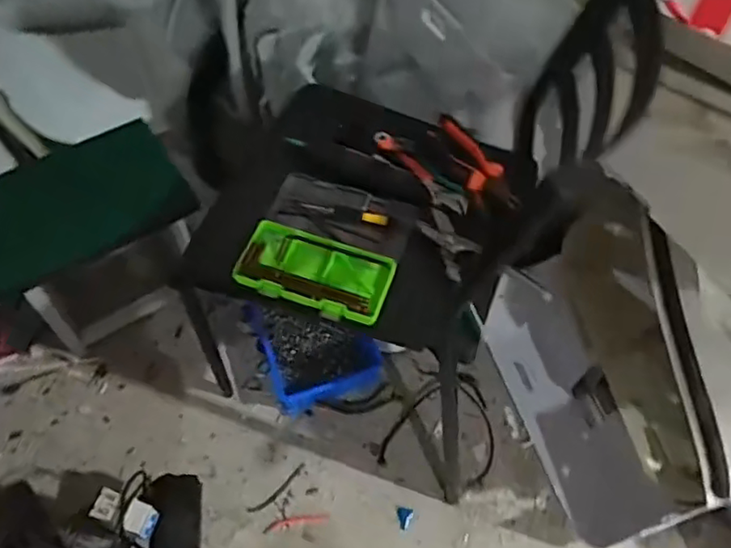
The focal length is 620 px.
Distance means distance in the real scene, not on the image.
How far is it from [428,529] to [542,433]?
27.9cm

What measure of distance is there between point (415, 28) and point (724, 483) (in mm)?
772

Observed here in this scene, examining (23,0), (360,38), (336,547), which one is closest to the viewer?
(336,547)

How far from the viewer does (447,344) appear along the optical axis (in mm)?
768

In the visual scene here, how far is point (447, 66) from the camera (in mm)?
943

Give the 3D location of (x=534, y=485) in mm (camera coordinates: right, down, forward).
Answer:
(303, 379, 1117)

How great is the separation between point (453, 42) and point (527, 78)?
5.37 inches

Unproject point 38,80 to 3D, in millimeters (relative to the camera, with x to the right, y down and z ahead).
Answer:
(-681, -403, 1295)

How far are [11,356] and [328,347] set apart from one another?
618 millimetres

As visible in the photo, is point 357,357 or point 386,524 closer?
point 386,524

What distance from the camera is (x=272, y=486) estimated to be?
1098 millimetres

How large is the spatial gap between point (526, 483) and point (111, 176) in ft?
3.145

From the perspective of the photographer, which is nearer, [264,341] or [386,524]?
[386,524]

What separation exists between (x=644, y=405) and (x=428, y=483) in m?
0.390

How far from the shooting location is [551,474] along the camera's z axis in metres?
1.131

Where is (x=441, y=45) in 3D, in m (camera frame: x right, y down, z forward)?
(0.117, -0.351, 0.958)

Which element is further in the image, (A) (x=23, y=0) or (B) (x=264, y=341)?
(A) (x=23, y=0)

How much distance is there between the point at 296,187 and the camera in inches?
34.62

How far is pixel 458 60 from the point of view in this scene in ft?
3.030

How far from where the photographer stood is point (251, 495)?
108.8 centimetres

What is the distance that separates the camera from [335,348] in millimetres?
1223

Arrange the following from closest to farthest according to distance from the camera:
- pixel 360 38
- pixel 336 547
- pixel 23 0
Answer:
pixel 336 547, pixel 360 38, pixel 23 0

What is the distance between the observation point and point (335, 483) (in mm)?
1101
